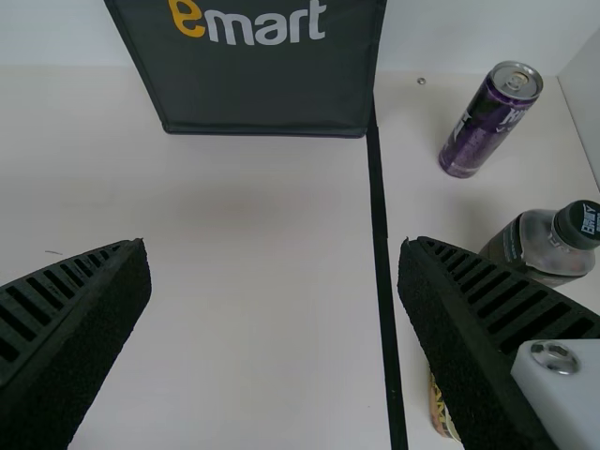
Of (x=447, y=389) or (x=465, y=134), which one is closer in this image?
(x=447, y=389)

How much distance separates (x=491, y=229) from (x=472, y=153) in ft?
0.337

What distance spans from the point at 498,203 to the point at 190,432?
46.5 cm

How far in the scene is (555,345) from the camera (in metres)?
0.061

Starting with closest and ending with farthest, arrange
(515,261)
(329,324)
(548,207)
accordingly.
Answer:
(515,261) → (329,324) → (548,207)

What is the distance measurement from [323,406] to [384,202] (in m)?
0.260

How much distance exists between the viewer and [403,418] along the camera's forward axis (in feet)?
1.261

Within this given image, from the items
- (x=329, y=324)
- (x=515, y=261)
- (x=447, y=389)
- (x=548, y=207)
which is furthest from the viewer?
(x=548, y=207)

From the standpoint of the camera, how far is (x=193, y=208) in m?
0.482

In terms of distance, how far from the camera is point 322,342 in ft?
1.360

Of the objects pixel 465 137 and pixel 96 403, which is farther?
pixel 465 137

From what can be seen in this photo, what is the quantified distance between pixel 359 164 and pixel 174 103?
25.8cm

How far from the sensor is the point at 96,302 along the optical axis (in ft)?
0.272

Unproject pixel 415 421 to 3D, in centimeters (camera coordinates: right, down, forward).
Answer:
(12.1, 20.7, 38.3)

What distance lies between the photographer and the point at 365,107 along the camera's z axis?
0.479 metres

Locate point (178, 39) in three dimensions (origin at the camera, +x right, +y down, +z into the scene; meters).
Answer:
(-0.124, -0.188, 0.371)

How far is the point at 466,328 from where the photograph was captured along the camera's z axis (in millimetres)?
74

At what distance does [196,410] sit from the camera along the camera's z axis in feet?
1.258

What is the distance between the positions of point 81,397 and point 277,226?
0.399 meters

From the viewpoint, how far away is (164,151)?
20.42 inches

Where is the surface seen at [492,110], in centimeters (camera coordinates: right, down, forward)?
(20.7, -12.3, 39.3)

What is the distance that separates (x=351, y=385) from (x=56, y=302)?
14.51 inches

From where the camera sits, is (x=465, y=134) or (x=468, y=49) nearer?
(x=465, y=134)
